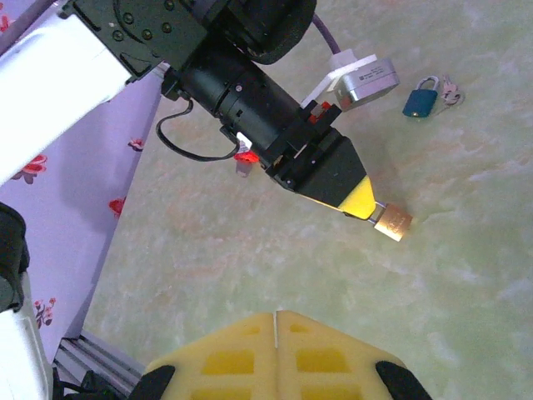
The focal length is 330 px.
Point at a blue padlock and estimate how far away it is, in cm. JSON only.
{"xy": [420, 102], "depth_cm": 30.8}
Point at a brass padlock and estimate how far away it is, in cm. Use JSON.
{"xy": [393, 221], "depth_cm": 27.8}
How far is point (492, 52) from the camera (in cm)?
28.7
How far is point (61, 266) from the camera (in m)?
0.73
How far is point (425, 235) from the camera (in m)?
0.27
